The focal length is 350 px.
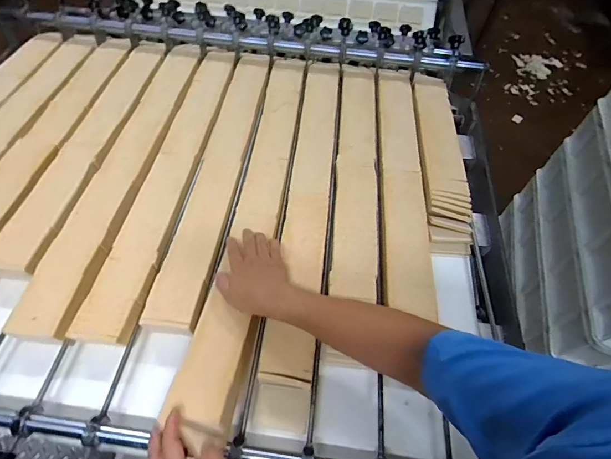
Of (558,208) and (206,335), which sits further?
(558,208)

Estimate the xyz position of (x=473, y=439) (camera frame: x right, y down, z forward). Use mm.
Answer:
(155, 194, 313)

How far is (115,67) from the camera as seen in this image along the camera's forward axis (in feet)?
2.727

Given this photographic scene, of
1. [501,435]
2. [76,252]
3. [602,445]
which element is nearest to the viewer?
[602,445]

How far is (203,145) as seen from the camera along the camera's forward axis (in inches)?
28.40

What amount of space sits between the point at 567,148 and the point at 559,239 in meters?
0.292

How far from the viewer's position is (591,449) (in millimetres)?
214

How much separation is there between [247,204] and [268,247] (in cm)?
12.6

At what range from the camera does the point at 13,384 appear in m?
0.514

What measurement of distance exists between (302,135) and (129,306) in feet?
1.500

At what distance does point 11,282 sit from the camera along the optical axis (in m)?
0.614

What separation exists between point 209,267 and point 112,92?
512 millimetres

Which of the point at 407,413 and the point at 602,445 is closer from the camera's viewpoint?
the point at 602,445

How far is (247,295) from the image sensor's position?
1.576ft

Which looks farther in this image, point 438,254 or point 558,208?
point 558,208

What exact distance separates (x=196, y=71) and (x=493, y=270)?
0.795 metres

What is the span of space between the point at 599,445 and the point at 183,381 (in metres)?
0.419

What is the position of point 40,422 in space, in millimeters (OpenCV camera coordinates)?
(-345, 251, 449)

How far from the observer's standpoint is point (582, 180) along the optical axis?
93.5cm

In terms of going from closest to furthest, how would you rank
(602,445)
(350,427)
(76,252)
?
(602,445) < (350,427) < (76,252)

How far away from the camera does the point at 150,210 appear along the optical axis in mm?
627

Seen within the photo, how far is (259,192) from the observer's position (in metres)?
0.647

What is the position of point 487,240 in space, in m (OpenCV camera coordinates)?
(0.355, 0.022, 0.673)
